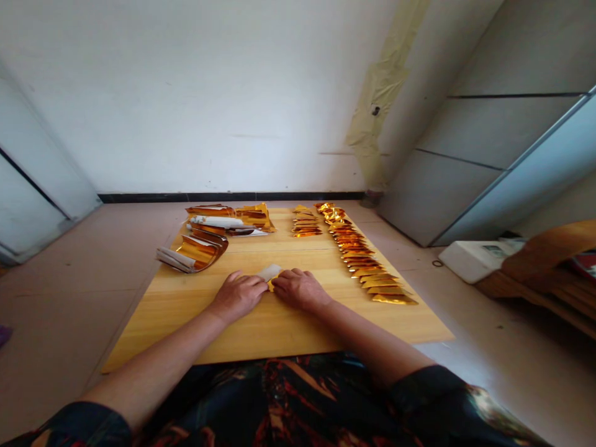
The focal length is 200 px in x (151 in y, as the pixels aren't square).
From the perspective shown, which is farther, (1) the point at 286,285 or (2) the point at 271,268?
(2) the point at 271,268

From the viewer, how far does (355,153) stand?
1.691 meters

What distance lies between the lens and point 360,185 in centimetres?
193.5

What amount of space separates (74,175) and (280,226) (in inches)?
69.68

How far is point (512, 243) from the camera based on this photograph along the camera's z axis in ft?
4.424

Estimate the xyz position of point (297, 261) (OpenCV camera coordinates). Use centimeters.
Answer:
(-0.3, 13.4, 52.5)

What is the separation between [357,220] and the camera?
1715 mm

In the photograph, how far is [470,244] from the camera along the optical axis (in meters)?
1.266

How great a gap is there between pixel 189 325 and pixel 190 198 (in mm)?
1697

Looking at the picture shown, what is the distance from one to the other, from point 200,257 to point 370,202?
75.11 inches

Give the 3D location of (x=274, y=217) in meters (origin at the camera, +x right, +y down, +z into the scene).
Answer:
(-0.087, -0.031, 0.704)

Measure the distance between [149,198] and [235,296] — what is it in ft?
6.128

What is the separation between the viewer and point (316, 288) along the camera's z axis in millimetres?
393

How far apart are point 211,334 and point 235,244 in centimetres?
29.6

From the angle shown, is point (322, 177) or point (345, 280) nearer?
point (345, 280)

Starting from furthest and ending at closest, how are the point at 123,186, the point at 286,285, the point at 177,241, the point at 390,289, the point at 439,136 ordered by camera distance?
the point at 123,186 → the point at 439,136 → the point at 177,241 → the point at 390,289 → the point at 286,285

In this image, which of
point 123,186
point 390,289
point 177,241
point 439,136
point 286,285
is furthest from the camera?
point 123,186

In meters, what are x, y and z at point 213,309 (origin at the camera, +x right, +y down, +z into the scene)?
(-0.151, 0.203, 0.336)

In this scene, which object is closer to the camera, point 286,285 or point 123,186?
point 286,285

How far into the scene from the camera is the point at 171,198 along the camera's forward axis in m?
1.684

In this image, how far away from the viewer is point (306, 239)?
614mm

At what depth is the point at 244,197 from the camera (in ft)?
5.865

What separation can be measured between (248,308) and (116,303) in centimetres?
95.8
